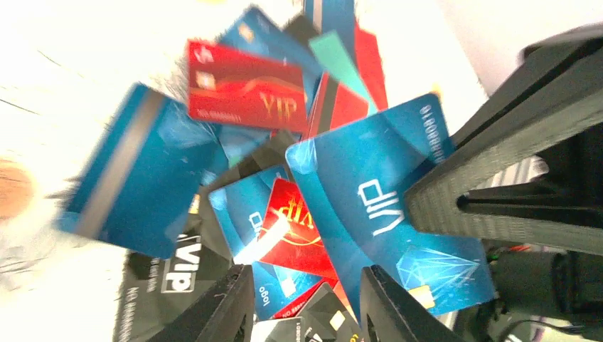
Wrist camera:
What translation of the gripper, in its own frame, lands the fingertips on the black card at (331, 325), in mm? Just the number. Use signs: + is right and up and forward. (17, -115, 75)
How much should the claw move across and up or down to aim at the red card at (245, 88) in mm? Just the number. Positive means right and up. (-42, 33)
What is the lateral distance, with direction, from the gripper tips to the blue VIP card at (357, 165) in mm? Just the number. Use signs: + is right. 17
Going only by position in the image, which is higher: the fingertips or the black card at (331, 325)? the fingertips
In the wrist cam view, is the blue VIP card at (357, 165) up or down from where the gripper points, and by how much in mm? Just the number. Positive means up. 28
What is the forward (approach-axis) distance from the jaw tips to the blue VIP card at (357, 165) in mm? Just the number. 25
